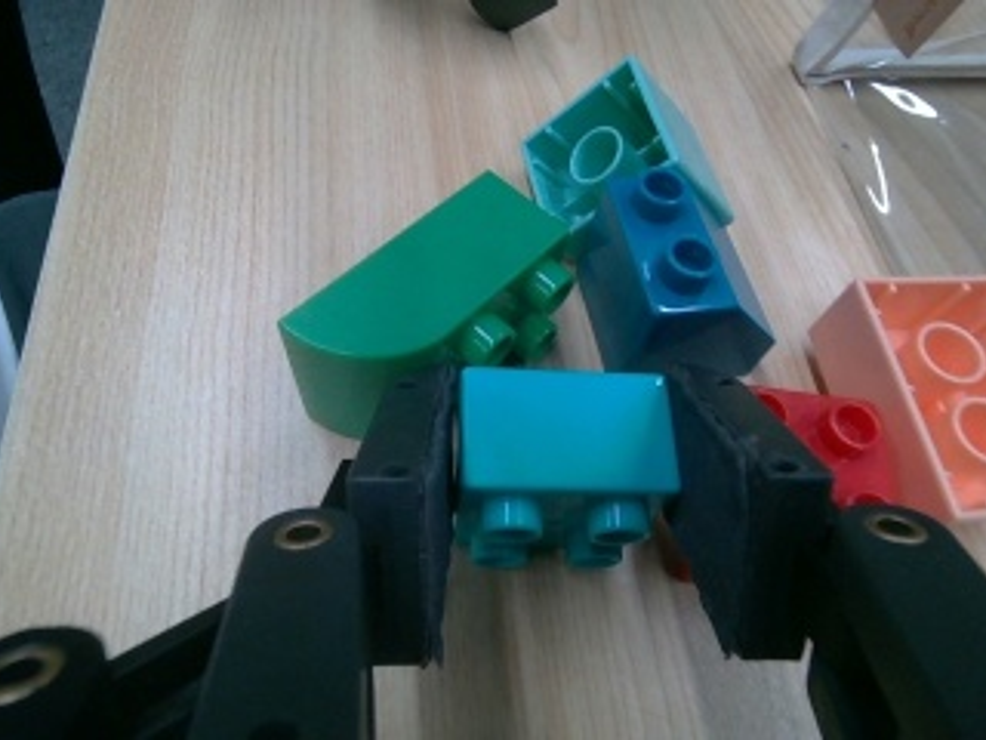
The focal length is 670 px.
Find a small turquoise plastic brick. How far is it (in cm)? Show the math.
Pixel: (565, 433)
Opposite edges: (461, 466), (677, 471)
Size in the image = sqrt((677 - 461)**2 + (471 - 466)**2) = 216 px
Physical size ~ 2.7 cm
Depth = focal length * physical size / size in the image = 670 * 2.7 / 216 = 8.4 cm
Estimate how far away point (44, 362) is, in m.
0.126
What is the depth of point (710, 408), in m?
0.081
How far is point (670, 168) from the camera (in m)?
0.128
